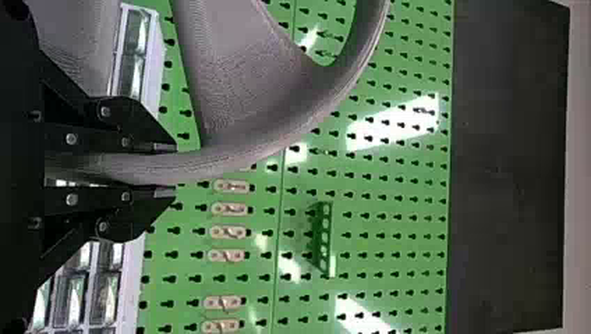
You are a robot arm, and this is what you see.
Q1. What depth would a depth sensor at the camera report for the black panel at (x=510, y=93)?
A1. 1044 millimeters

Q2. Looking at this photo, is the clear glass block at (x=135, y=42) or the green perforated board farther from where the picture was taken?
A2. The green perforated board

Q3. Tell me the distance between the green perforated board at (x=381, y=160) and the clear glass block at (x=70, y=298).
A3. 688 millimeters

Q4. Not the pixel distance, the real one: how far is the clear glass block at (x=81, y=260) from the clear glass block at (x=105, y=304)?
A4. 73 millimeters

